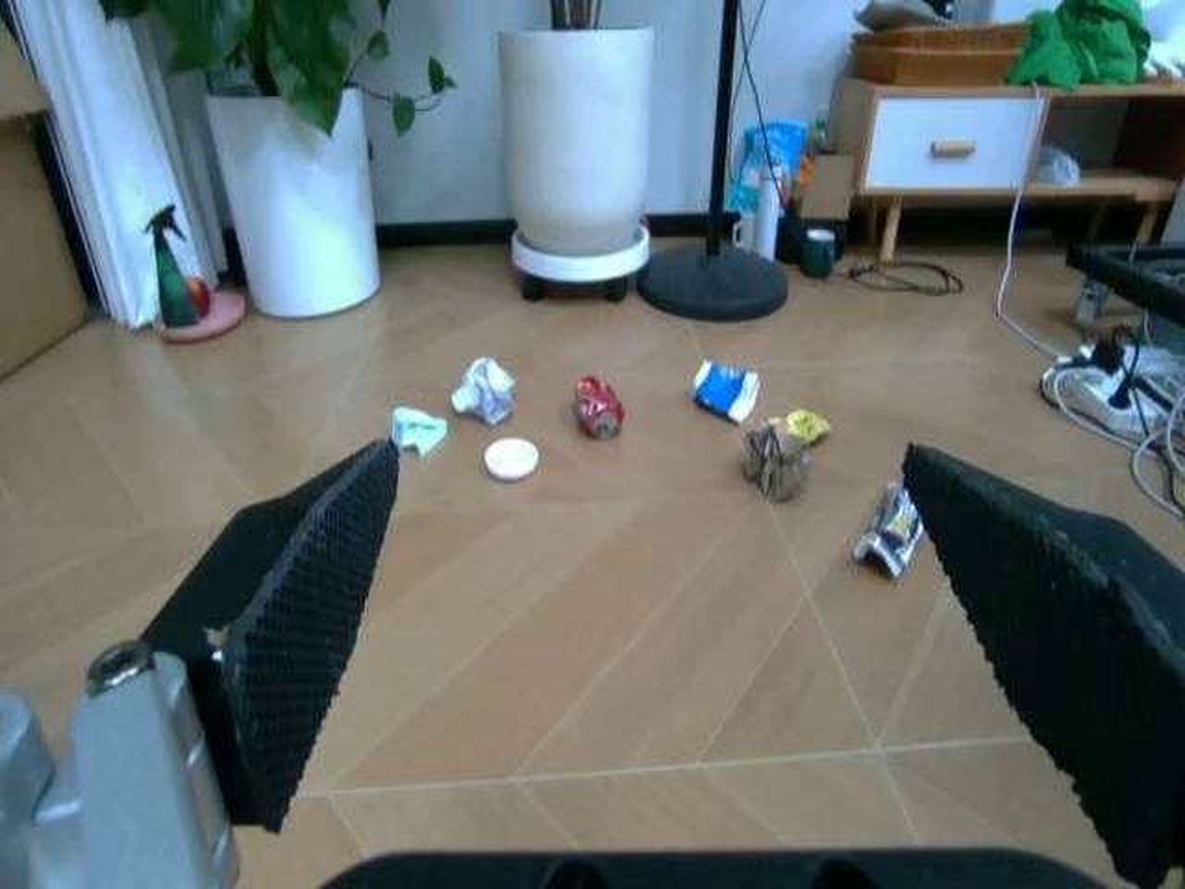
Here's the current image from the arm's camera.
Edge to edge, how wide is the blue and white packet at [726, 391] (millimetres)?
121
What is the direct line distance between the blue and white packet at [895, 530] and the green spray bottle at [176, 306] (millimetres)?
1596
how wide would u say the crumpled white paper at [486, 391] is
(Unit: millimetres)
107
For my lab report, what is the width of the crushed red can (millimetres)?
90
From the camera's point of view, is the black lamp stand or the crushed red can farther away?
black lamp stand
